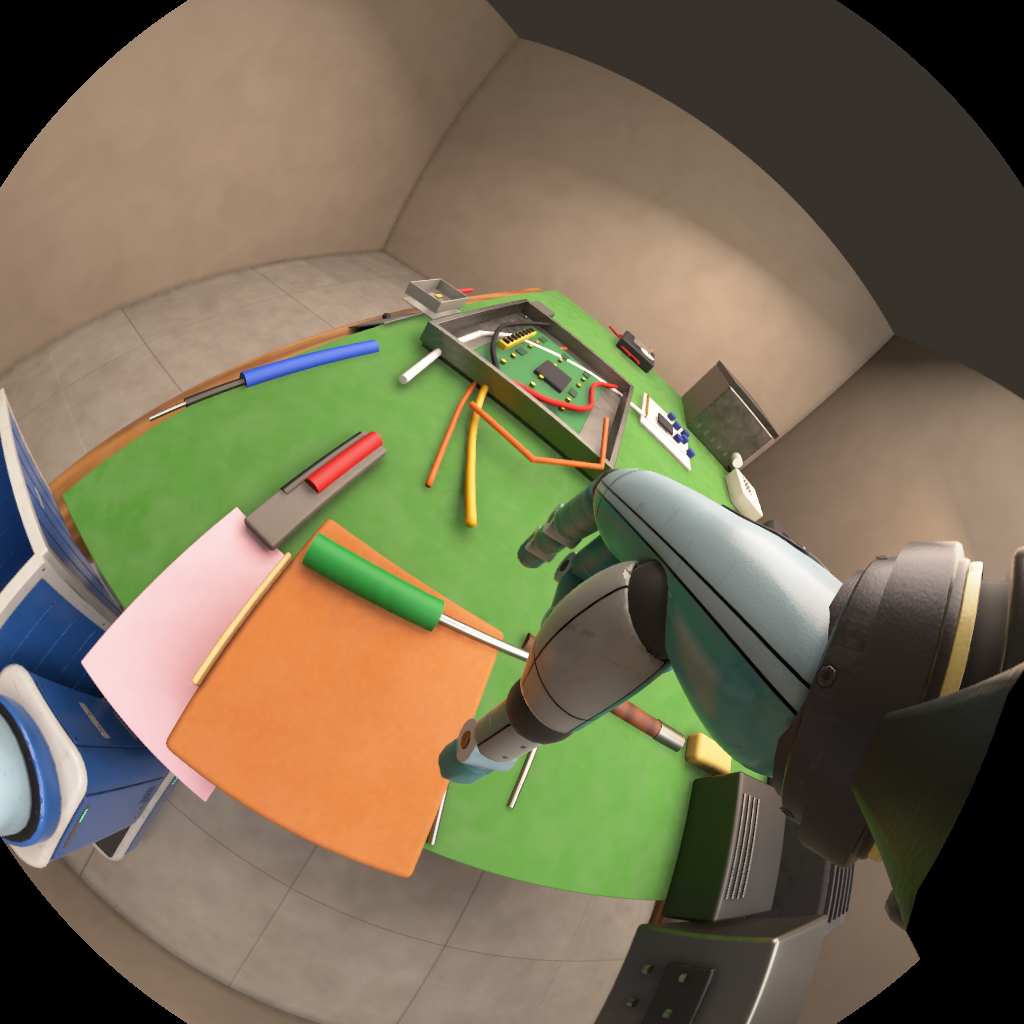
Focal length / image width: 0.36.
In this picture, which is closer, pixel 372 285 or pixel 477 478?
pixel 477 478

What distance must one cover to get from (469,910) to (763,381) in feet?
11.755

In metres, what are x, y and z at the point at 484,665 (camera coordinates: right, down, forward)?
(-0.022, 0.123, 0.274)

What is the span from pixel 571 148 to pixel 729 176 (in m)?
1.208

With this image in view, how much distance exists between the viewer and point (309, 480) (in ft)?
1.256

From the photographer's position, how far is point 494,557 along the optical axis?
1.690ft

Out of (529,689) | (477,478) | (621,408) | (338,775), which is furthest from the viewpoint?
(621,408)

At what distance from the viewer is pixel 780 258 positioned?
1.722 metres

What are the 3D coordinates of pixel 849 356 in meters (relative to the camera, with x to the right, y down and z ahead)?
(2.726, -1.256, 1.855)

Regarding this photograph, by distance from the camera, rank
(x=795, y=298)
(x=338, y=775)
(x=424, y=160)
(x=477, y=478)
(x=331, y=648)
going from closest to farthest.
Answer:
1. (x=338, y=775)
2. (x=331, y=648)
3. (x=477, y=478)
4. (x=795, y=298)
5. (x=424, y=160)

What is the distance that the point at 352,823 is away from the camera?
15.4cm

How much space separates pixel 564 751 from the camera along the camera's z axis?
1.290 feet

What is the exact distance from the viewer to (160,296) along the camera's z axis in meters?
1.131

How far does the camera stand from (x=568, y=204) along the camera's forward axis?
82.53 inches

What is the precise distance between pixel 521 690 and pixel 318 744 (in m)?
0.169

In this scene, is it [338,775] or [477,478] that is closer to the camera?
[338,775]

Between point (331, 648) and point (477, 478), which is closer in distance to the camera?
point (331, 648)

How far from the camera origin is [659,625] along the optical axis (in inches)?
3.06

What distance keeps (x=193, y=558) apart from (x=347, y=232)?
3.234 meters

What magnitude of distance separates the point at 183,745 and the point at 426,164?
150.96 inches

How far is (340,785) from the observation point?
6.56 inches

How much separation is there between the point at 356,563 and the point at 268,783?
0.167 meters

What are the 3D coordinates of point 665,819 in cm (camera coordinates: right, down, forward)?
(23.9, 47.8, 38.9)
